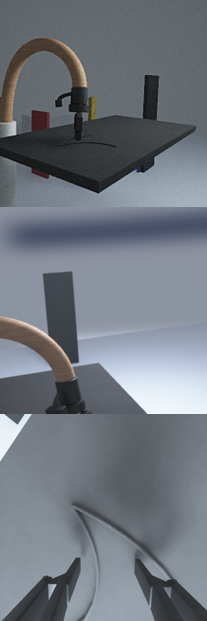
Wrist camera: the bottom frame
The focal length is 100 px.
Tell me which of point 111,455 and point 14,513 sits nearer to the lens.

point 111,455

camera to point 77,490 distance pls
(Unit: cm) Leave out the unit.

13.6

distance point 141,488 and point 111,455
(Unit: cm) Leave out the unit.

5.3

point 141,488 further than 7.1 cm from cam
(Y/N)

Y

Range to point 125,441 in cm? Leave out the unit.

12.0

